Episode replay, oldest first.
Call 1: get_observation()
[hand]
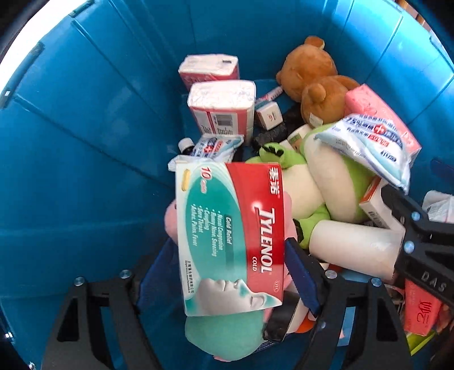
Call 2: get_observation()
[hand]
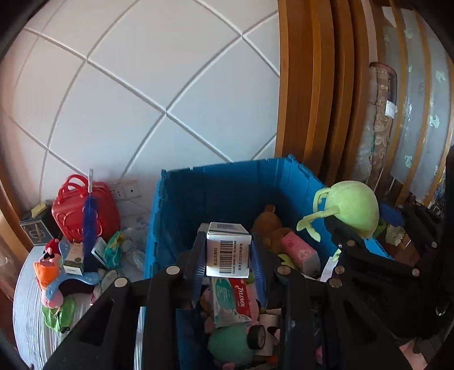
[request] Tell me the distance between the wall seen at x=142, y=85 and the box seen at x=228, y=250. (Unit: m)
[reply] About 0.488 meters.
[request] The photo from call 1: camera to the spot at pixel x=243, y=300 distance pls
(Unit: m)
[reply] About 0.099 meters.
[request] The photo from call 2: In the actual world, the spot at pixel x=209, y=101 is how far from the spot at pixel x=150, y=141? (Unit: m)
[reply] About 0.212 meters.
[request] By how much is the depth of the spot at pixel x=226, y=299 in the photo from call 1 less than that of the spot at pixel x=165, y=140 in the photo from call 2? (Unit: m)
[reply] 0.392 meters.
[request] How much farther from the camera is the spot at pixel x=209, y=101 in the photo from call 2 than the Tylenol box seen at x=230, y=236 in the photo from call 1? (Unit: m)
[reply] 0.336 meters.
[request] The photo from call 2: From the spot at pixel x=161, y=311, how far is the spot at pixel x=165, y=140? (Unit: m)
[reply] About 0.508 meters.
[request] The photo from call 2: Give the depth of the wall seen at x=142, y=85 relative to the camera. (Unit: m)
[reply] About 0.383 meters.
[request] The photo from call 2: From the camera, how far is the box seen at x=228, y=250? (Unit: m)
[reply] About 0.112 meters.
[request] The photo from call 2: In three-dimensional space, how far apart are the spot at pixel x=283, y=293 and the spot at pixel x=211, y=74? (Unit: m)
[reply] About 0.491 meters.
